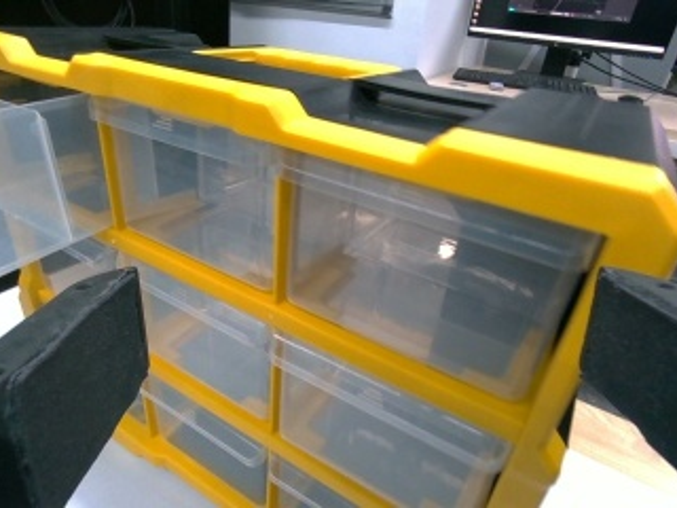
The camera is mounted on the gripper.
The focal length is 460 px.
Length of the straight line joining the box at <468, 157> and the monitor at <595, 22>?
Roughly 162.4cm

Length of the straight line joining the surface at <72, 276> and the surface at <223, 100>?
Roughly 22.9cm

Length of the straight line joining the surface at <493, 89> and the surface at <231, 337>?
Roughly 136.2cm

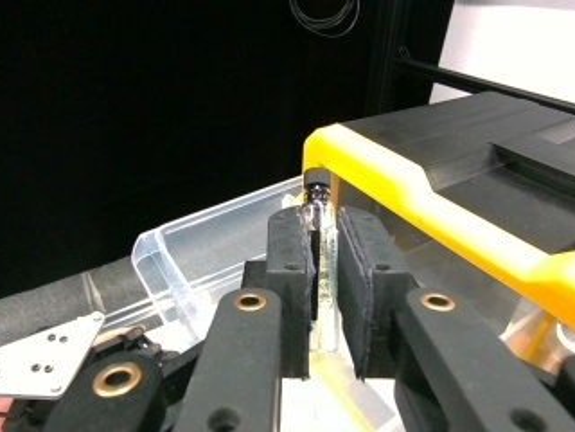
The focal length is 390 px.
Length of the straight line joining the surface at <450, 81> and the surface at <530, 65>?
Roughly 28.9cm

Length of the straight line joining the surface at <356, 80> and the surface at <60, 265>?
Roughly 118.2cm

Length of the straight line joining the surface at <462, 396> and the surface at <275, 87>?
Roughly 133.2cm

